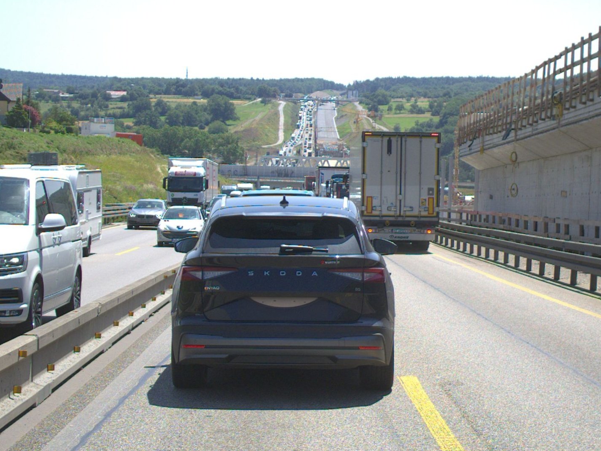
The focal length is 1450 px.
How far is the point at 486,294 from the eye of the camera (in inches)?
1025

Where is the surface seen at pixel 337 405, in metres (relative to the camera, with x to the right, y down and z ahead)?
(0.29, 1.39, 11.22)

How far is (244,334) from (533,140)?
4549cm

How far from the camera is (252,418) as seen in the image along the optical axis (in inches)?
414

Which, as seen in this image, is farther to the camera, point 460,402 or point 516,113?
point 516,113

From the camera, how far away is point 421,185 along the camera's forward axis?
4757 centimetres

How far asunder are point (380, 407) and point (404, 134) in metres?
36.5

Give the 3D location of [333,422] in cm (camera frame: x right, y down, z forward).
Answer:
(24, 139, 1026)

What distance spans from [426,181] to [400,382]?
36.5m

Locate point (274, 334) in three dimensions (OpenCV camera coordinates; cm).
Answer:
(-20, 81, 1080)

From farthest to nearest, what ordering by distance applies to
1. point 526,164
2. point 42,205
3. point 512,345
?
point 526,164 → point 42,205 → point 512,345

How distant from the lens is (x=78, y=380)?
12.4 metres

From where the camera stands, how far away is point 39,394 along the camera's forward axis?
34.7 ft

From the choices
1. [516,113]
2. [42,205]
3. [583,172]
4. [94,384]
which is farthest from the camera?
[516,113]

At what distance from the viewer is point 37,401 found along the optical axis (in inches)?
409

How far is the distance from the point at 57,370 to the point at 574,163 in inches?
1688

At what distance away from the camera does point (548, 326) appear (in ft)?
62.1

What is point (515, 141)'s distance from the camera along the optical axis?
60.2 meters

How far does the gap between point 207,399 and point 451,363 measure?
3719 millimetres

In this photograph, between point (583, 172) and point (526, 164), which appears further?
point (526, 164)

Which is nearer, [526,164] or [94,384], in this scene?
[94,384]

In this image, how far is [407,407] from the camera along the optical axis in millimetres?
11069

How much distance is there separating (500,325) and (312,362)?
857 centimetres
